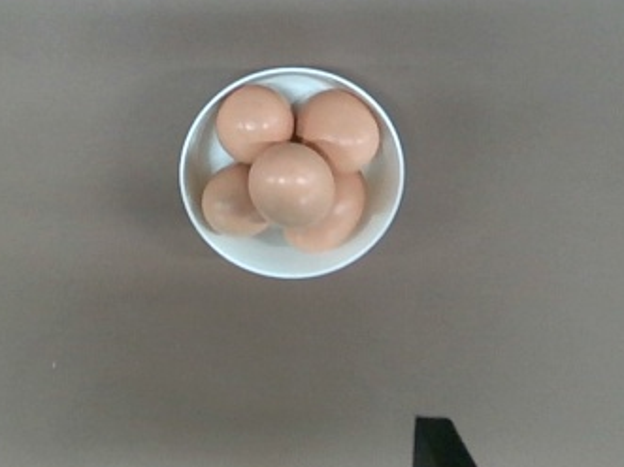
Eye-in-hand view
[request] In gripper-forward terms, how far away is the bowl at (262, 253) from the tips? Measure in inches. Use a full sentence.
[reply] The forward distance from the fingertips along the gripper's pointing direction to the bowl at (262, 253) is 9.8 in.
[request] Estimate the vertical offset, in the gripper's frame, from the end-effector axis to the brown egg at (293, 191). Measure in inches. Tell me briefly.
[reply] Move 1.0 in up.
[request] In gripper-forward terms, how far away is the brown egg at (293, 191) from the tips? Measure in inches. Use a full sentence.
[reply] The forward distance from the fingertips along the gripper's pointing direction to the brown egg at (293, 191) is 7.9 in.
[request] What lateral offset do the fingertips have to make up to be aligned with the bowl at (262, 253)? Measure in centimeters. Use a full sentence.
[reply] The side offset from the fingertips to the bowl at (262, 253) works out to 1.8 cm right.
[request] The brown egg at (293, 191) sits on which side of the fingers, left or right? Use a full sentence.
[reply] The side of the gripper that the brown egg at (293, 191) is on is the right.
